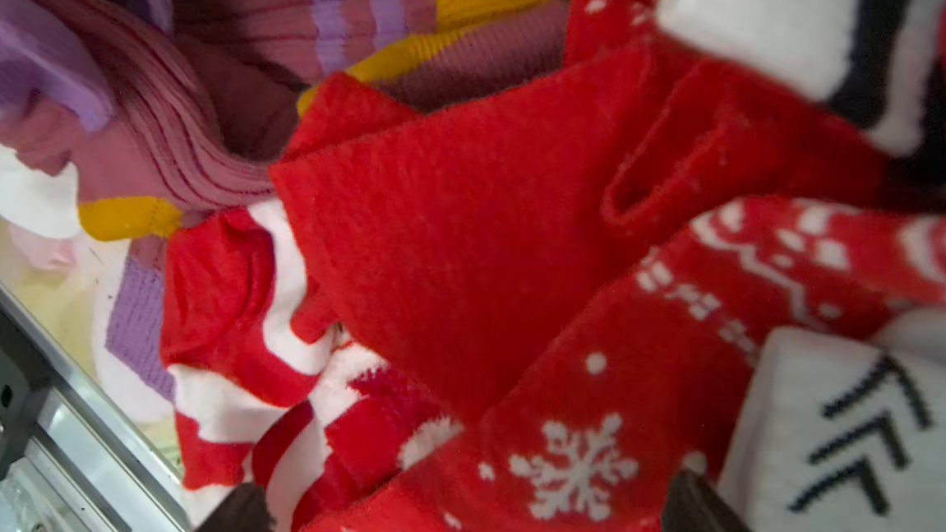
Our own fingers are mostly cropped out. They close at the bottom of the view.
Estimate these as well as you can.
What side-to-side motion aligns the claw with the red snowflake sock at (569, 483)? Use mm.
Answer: Looks like 19 millimeters to the right.
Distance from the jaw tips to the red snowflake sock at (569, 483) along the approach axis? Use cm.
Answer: About 0.6 centimeters, forward only.
